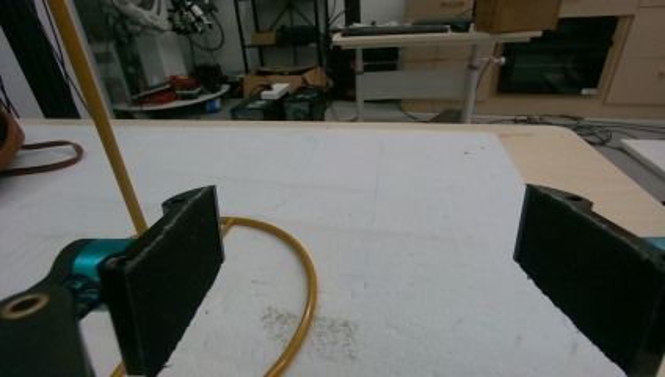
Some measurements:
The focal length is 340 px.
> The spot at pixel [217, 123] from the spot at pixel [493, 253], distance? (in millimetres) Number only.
430
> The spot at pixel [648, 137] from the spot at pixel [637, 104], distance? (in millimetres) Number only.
343
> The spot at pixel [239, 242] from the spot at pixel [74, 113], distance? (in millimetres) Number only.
1572
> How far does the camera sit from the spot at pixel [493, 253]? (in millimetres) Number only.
226
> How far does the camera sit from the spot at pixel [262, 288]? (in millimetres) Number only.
210
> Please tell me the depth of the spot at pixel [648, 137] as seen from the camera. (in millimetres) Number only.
2128
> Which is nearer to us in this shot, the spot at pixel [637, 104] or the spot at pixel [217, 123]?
spot at pixel [217, 123]
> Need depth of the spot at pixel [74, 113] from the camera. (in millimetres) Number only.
1409
